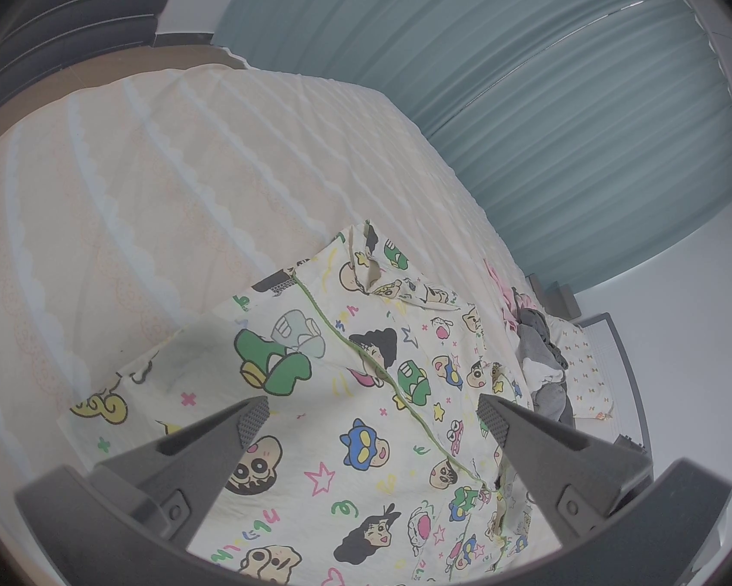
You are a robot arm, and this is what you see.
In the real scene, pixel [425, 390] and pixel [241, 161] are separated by 313 millimetres, point to point.
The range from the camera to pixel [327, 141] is 319 millimetres.
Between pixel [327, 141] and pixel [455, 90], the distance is 1080 millimetres.
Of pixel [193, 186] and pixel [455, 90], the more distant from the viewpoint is pixel [455, 90].
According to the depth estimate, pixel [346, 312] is 207 millimetres from the camera.
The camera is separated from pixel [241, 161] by 198 millimetres.
